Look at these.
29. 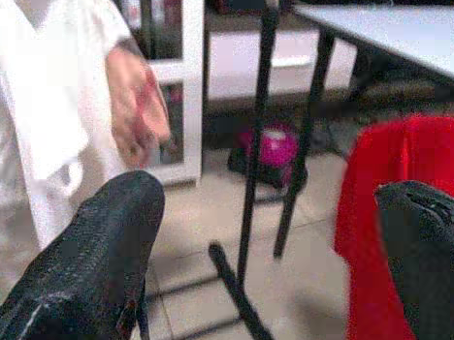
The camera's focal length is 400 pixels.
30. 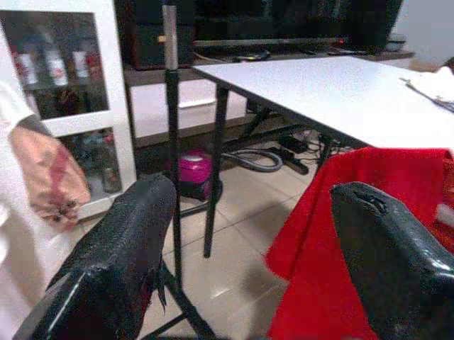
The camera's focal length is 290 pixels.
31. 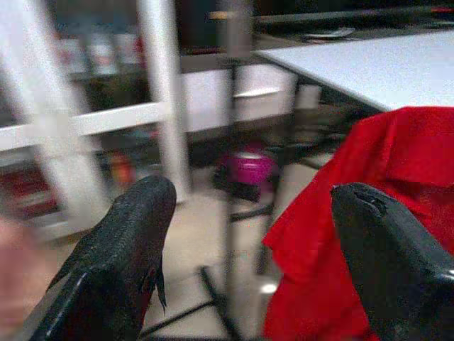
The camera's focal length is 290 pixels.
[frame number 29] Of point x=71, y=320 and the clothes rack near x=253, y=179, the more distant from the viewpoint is the clothes rack near x=253, y=179.
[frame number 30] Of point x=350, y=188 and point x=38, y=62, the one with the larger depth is point x=38, y=62.
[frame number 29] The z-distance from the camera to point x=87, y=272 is 6.4cm.
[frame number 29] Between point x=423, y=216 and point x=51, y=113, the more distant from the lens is point x=51, y=113.
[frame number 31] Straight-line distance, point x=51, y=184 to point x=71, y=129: 24.8cm.
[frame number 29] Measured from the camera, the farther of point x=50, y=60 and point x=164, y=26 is point x=164, y=26.
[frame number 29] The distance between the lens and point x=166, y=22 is 112.8cm.
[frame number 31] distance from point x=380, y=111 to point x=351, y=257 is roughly 30.6cm
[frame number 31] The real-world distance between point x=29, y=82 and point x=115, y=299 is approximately 85.1cm.
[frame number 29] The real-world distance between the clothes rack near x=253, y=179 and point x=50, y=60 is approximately 46.9cm.
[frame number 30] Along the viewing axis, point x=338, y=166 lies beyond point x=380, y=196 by 29.8cm.
